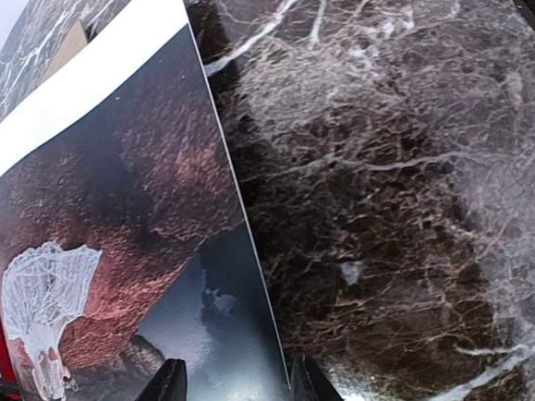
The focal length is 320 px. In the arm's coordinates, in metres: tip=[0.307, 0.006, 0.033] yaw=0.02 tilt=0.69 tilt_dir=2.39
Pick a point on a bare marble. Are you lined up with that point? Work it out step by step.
Bare marble: pixel (380, 110)
Spot straight below the gripper: (269, 349)
Gap right in the image ≈ 0.042 m
Gap up in the image ≈ 0.085 m
Image right, in the arm's axes = (cos(yaw), sin(yaw)) = (cos(0.02), sin(0.02)) = (1.000, 0.020)
Image up, in the arm's axes = (-sin(yaw), cos(yaw)) = (-0.020, 1.000)
Move = gap right × image right + gap up × image up = 0.042 × (1.000, 0.020) + 0.085 × (-0.020, 1.000) = (0.040, 0.086) m
New position = tip + move = (0.307, 0.006) + (0.040, 0.086) = (0.347, 0.092) m
Distance to move = √(0.040² + 0.086²) = 0.095 m
Lined up (within 0.02 m)? 0.095 ≥ 0.02, so no
